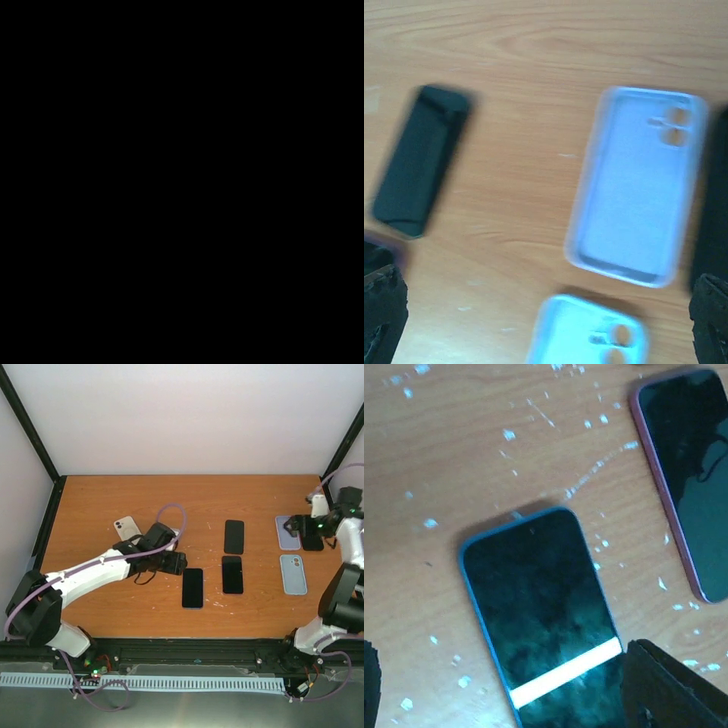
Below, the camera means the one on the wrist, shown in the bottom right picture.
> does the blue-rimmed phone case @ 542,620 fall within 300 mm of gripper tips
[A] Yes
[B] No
[A] Yes
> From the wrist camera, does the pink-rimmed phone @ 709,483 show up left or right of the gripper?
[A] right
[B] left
[A] right
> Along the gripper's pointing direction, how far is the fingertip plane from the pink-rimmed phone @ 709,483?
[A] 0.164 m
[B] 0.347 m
[A] 0.164 m
